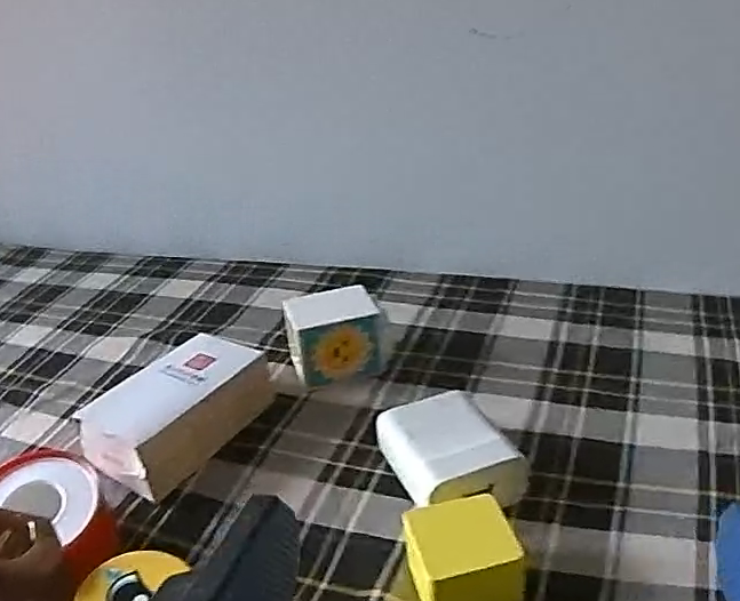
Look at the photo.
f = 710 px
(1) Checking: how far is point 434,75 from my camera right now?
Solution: The depth is 35.3 centimetres.
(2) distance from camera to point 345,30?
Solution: It's 35.8 centimetres away.
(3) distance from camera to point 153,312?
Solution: Approximately 38.9 centimetres.
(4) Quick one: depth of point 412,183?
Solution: Somewhere near 38.4 centimetres.
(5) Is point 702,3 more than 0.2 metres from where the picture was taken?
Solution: yes
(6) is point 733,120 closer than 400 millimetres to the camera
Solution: yes
